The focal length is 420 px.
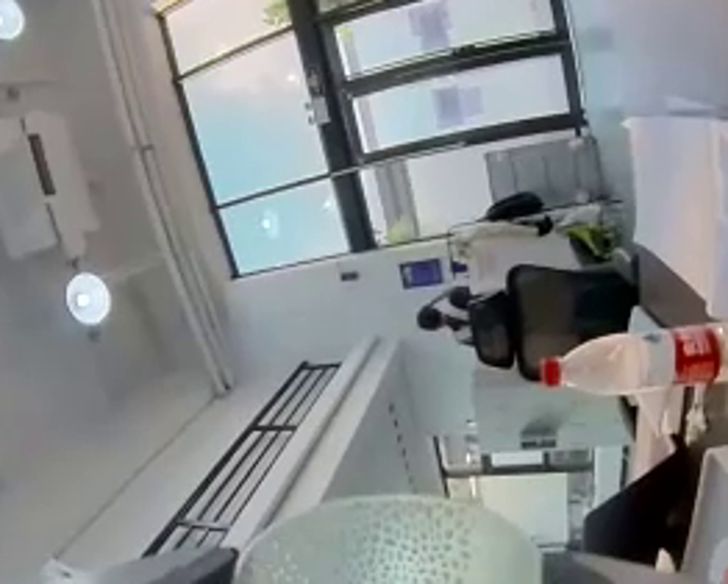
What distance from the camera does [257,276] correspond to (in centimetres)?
487.4

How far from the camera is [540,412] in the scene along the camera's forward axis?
3.905m

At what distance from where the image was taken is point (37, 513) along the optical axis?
3.183 metres

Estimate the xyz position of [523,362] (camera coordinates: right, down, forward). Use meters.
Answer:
(0.663, 0.287, 1.643)

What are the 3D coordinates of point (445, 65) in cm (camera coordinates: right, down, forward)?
(76.2, -220.8, 383.2)

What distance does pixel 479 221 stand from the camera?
3530 millimetres

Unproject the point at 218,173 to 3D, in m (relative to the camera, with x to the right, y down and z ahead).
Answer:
(-1.732, -1.423, 4.878)

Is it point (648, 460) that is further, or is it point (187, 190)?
point (187, 190)

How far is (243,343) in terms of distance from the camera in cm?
520.6

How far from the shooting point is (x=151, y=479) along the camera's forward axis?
3686 mm

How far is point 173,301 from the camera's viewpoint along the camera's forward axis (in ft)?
16.419

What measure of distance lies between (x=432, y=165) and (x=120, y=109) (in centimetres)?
342.8

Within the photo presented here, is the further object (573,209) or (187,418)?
(187,418)

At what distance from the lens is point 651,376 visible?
36.9cm

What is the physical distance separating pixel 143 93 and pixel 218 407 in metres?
3.769

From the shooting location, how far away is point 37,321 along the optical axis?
380.7 cm

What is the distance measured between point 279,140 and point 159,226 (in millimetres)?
1647

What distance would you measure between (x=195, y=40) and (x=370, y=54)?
82.54 inches

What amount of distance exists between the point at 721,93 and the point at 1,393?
16.583 feet

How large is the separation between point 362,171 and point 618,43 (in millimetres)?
3915

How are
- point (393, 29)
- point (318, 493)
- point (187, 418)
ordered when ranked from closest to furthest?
point (318, 493) → point (393, 29) → point (187, 418)

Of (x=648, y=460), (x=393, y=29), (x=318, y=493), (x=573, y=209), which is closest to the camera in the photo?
(x=648, y=460)

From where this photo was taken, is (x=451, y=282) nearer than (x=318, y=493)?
No
